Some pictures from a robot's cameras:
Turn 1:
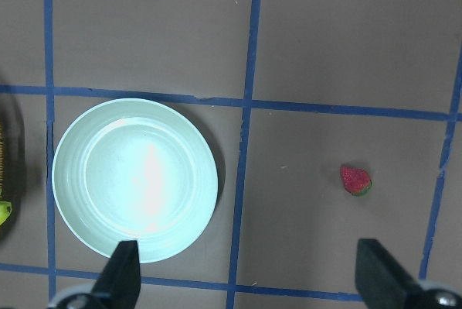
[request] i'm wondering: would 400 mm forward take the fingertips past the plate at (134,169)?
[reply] yes
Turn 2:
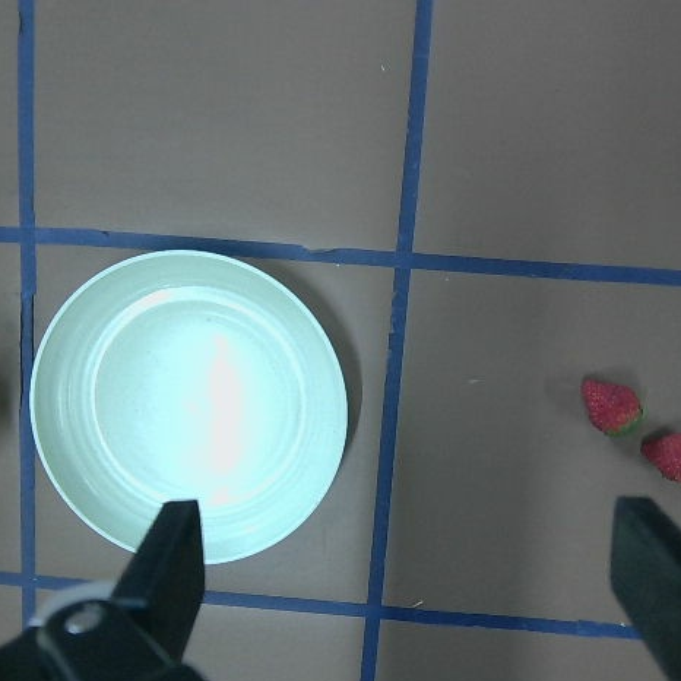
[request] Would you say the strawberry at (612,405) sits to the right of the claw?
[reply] yes
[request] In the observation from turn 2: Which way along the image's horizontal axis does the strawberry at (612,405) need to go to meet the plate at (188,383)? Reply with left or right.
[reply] left
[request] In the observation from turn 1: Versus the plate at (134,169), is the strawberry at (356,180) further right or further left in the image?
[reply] right
